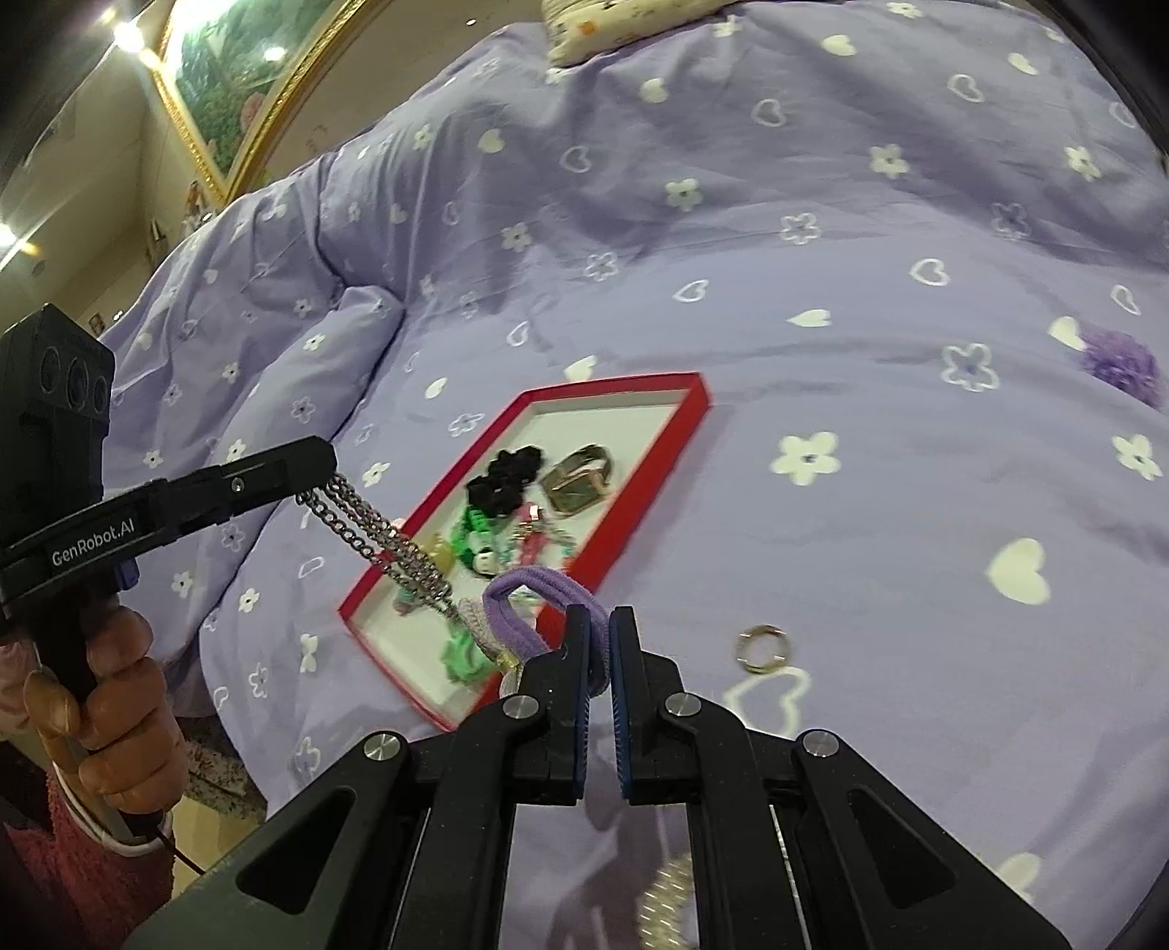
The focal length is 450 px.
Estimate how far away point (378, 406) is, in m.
0.663
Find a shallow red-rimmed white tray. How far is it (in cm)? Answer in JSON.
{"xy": [643, 417], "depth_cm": 35.9}
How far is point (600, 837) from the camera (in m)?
0.146
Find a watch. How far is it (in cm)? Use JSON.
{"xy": [574, 486], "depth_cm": 30.5}
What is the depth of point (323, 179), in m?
0.674
